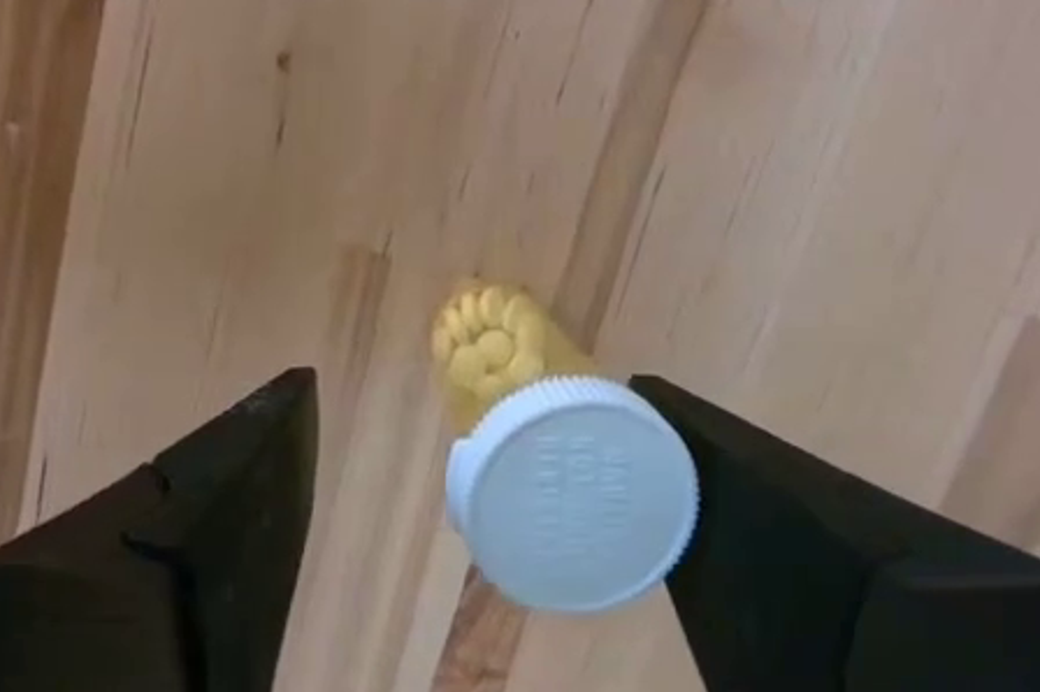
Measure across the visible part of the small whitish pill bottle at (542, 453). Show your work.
Real size ≈ 2.4 cm
Opposite edges: (465, 540), (610, 379)
Size in the image = sqrt((610 - 465)^2 + (540 - 379)^2) = 217 px
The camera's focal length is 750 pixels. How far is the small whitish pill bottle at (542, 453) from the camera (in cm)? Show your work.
Distance from the camera = focal length * real size / size in the image = 750 * 2.4 / 217 = 8.3 cm
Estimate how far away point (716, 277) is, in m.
0.146
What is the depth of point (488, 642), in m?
0.160
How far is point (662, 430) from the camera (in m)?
0.083
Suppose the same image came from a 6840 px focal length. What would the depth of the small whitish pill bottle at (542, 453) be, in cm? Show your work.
Distance from the camera = focal length * real size / size in the image = 6840 * 2.4 / 217 = 75.6 cm
